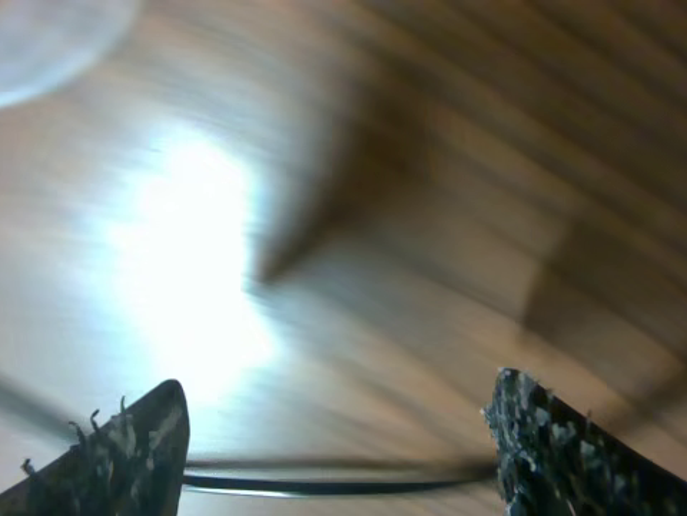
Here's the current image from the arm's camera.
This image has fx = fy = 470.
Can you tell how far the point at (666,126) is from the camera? approx. 3.4 inches
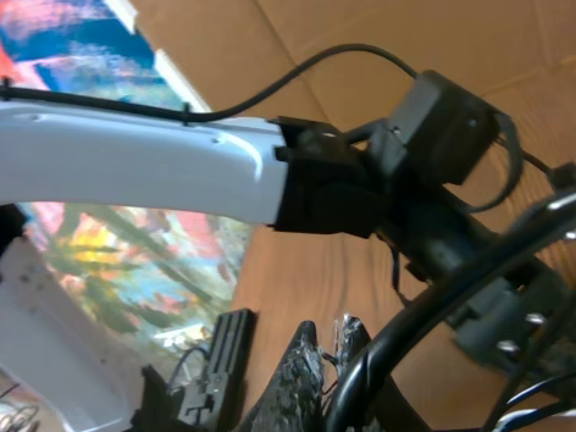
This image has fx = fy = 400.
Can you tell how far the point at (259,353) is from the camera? approx. 22.1 inches
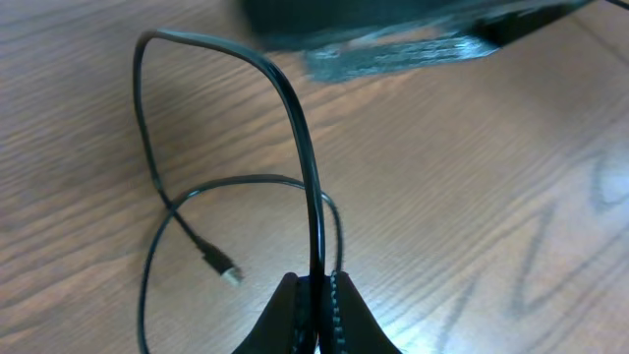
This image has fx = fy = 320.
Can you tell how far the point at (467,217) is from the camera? approx. 11.3 inches
